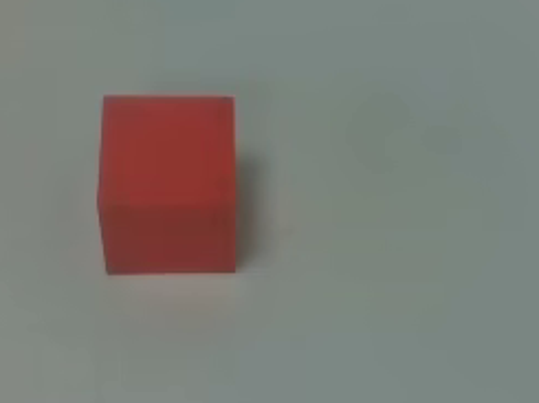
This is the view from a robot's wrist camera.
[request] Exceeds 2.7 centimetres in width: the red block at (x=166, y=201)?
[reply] yes
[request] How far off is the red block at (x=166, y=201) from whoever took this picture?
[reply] about 388 millimetres
